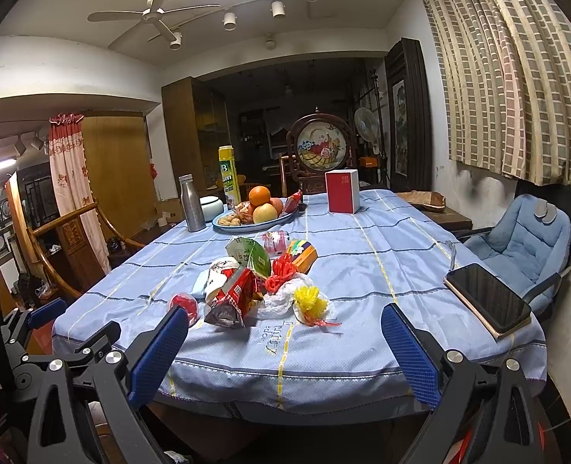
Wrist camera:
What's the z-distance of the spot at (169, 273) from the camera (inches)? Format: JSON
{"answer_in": 20}

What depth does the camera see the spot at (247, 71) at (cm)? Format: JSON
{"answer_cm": 307}

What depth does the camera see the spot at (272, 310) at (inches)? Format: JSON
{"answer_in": 14}

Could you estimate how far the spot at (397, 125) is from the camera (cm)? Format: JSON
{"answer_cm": 191}

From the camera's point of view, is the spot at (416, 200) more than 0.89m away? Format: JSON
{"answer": true}

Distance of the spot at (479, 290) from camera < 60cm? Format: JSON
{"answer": true}

